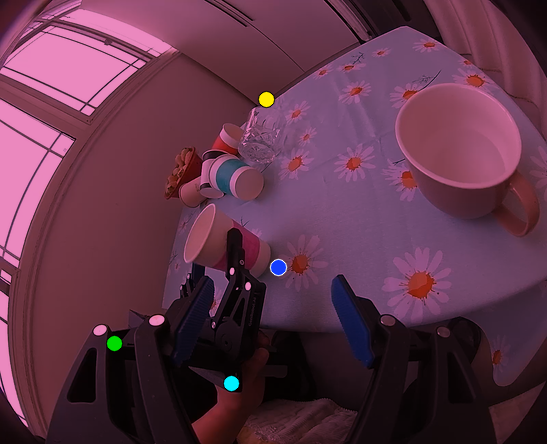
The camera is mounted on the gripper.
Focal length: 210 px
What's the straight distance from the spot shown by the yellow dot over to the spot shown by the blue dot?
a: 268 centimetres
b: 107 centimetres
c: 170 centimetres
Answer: c: 170 centimetres
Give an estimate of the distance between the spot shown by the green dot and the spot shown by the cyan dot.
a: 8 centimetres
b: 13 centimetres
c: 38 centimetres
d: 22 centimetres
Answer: b: 13 centimetres
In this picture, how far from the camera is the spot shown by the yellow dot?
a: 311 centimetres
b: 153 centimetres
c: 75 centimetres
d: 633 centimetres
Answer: b: 153 centimetres
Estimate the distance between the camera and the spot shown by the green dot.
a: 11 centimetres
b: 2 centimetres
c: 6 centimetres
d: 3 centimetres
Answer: c: 6 centimetres
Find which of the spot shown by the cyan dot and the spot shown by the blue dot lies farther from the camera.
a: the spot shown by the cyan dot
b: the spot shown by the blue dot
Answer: b: the spot shown by the blue dot
